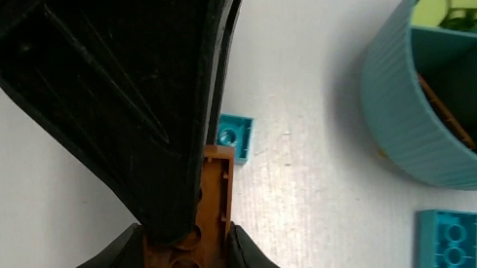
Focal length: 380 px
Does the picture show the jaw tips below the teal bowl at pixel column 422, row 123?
Yes.

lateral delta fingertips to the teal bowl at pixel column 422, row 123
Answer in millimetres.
The horizontal offset in the image from the tool tip to the teal bowl at pixel column 422, row 123 is 128 mm to the right.

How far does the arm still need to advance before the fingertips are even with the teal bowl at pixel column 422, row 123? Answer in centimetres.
The approach depth from the fingertips to the teal bowl at pixel column 422, row 123 is about 8.2 cm.

